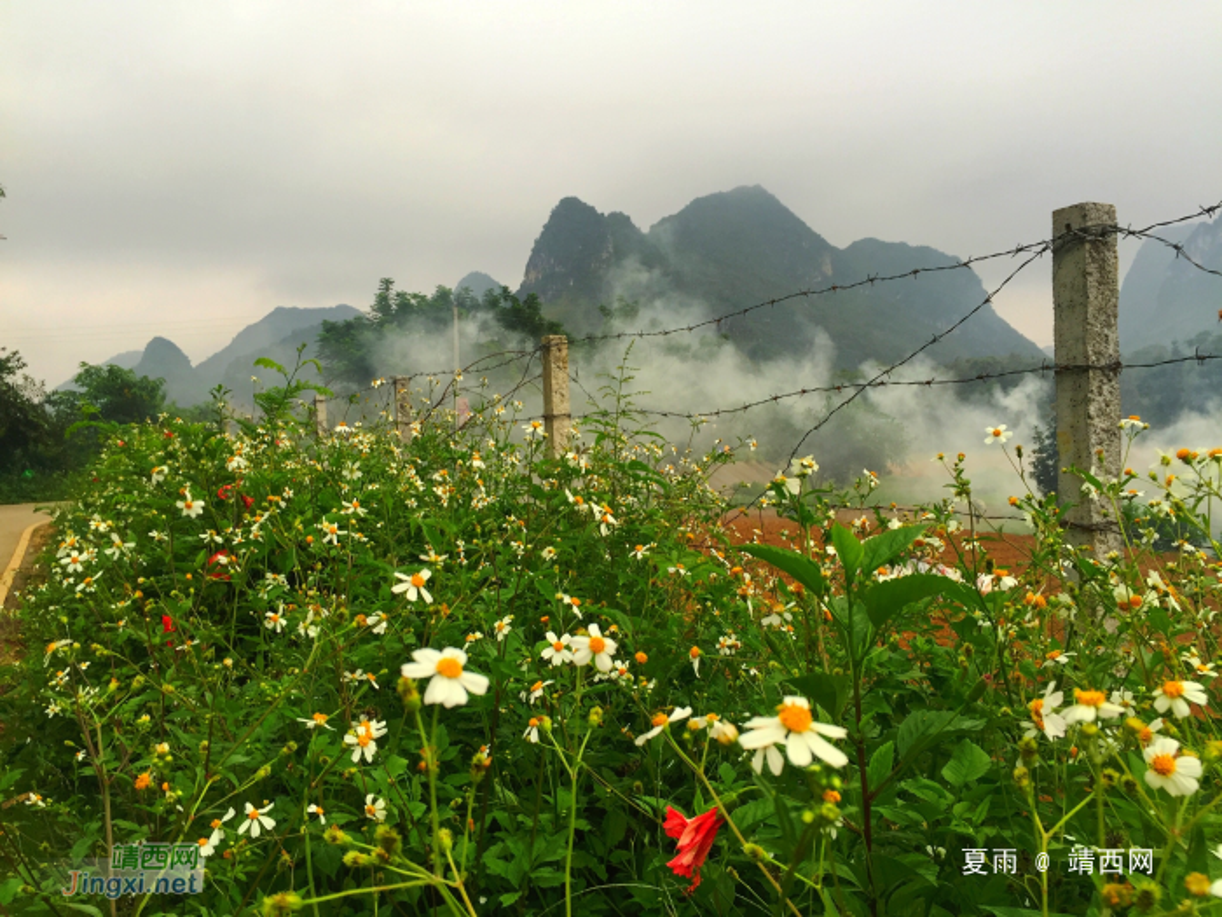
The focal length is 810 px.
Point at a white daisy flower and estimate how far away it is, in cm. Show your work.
Pixel: (791, 737)
Edges: (741, 736), (847, 734)
Size in the image = sqrt((847 - 741)^2 + (736 - 734)^2) = 106 px
Real size: about 3.3 cm
Depth = focal length * real size / size in the image = 810 * 3.3 / 106 = 25.2 cm
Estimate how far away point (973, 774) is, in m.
0.311
